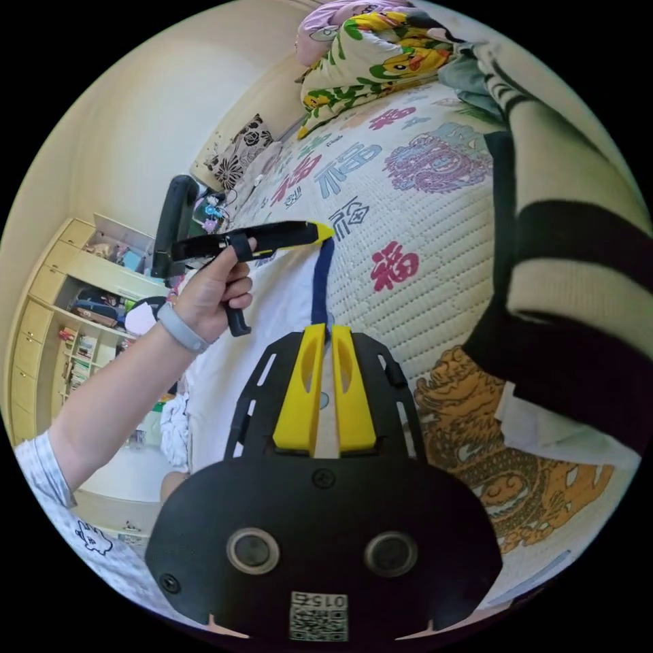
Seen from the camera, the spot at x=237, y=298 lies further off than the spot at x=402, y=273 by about 6.0 cm.
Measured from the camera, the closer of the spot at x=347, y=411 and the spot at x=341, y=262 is the spot at x=347, y=411.
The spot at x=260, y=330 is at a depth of 29.1 cm.
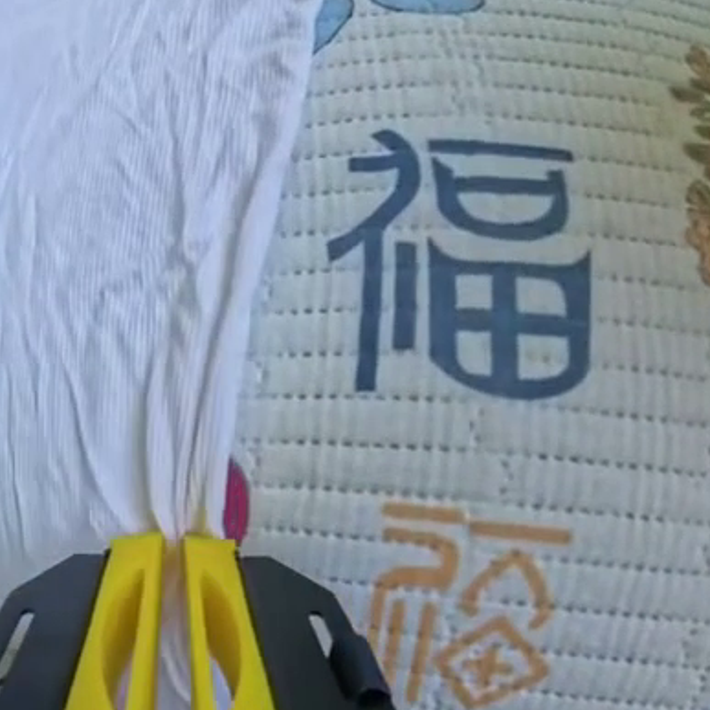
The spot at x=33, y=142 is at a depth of 20.5 cm.
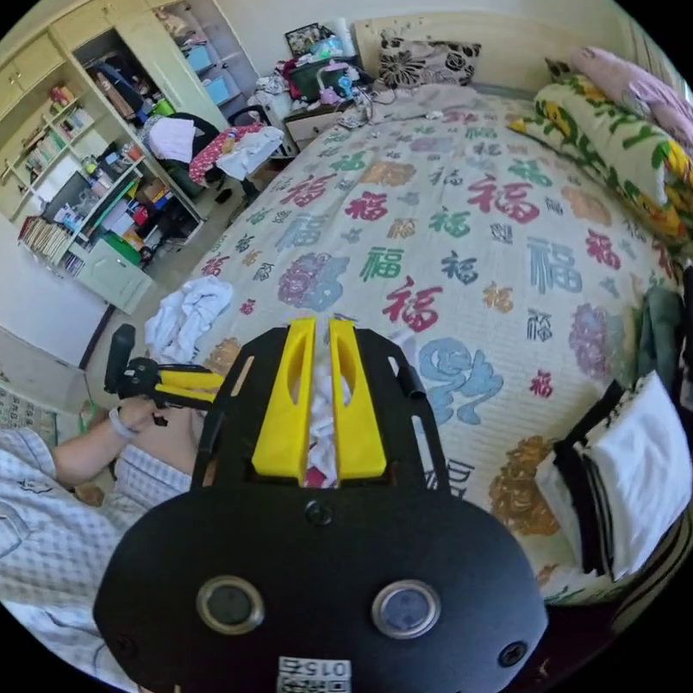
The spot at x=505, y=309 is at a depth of 42.7 cm.
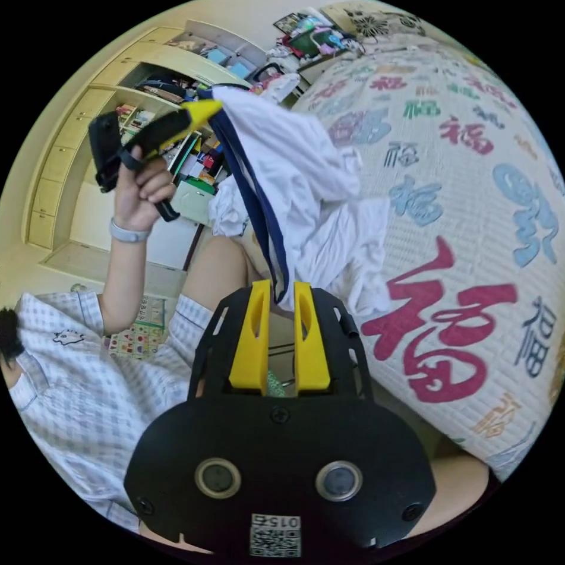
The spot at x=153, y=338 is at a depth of 113.5 cm.
